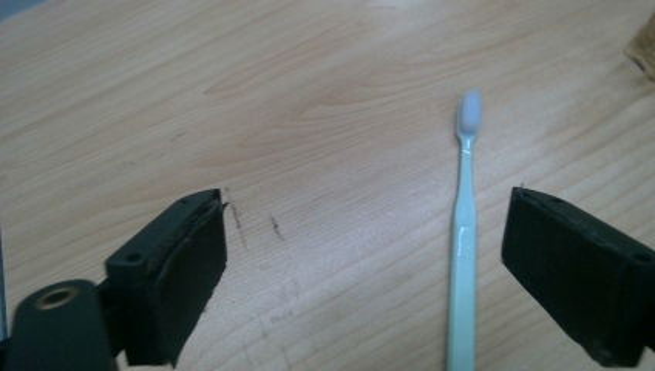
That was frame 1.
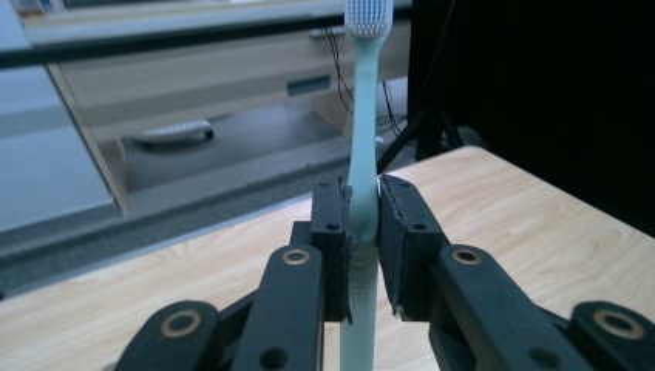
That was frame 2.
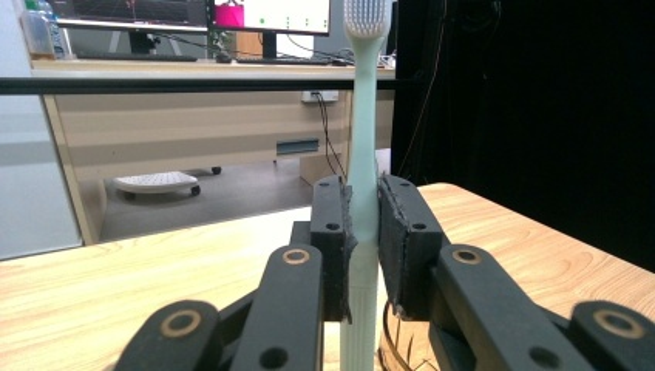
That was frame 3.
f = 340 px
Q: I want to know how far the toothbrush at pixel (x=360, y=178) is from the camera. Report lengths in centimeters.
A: 11.5
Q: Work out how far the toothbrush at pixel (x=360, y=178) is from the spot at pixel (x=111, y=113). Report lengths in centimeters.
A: 140.8
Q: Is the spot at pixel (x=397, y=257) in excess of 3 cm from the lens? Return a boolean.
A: True
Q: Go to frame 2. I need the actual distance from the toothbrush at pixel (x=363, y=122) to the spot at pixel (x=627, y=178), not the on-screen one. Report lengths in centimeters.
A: 130.2
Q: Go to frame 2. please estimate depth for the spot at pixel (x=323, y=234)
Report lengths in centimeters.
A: 7.9
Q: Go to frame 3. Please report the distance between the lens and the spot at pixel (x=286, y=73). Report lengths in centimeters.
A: 140.9
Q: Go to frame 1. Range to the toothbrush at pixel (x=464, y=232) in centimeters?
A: 18.3
